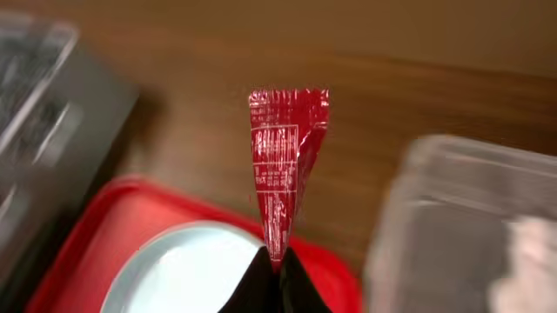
Tool tip up/down in camera frame to the red sachet wrapper located at (285, 149) = up
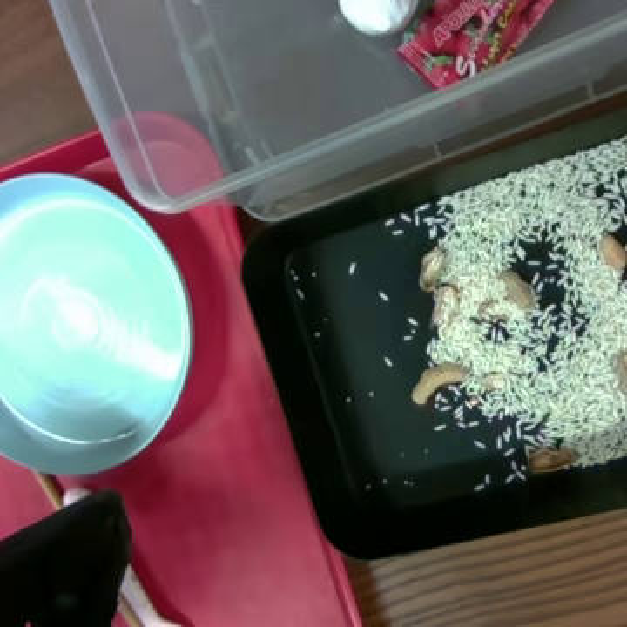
Tool tip up/down in camera frame to the wrapper = up
